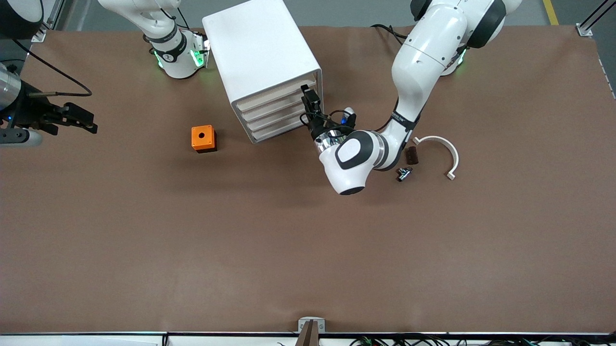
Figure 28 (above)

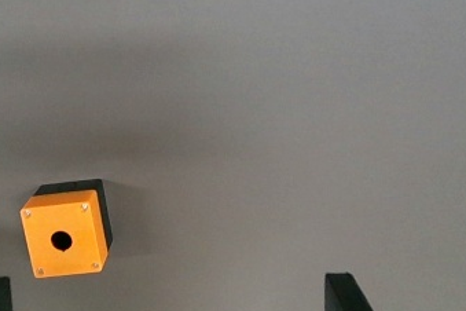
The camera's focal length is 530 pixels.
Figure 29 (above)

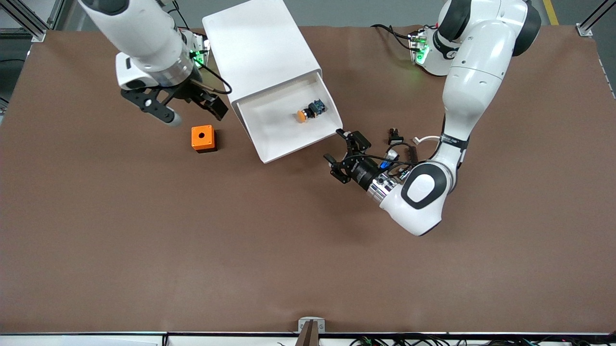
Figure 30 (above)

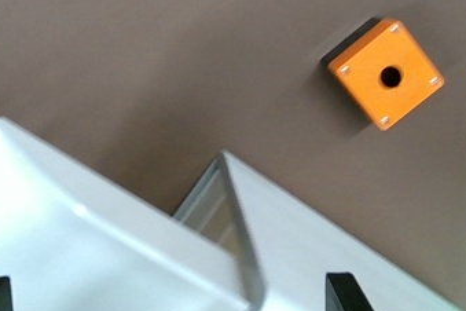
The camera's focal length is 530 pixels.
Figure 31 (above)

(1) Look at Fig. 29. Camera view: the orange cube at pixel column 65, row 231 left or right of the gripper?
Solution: left
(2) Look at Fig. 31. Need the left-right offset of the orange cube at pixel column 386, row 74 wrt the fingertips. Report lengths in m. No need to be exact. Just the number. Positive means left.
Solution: -0.19
